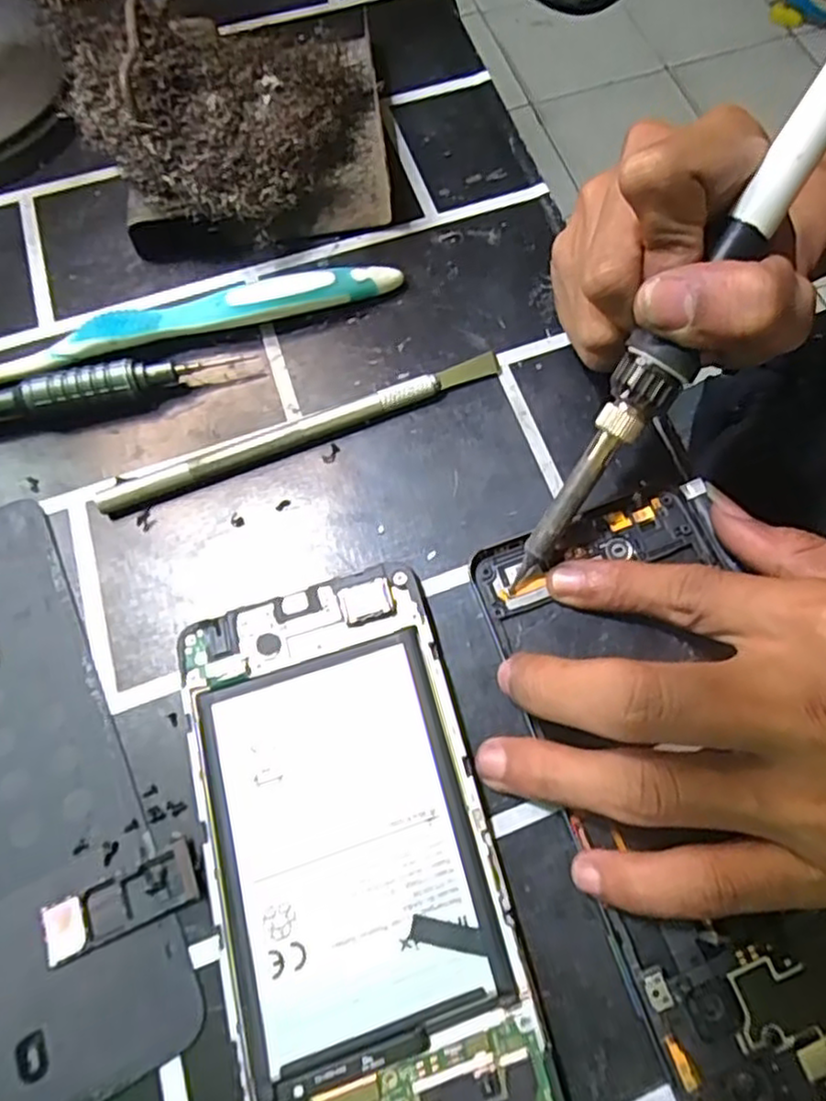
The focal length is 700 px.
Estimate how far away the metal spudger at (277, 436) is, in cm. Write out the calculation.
Edges: (97, 507), (498, 358)
Physical span ≈ 14.7 cm
Span in pixels = √((498 - 97)² + (507 - 358)²) = 428 px
Depth = focal length × physical span / span in pixels = 700 × 14.7 / 428 = 24.0 cm
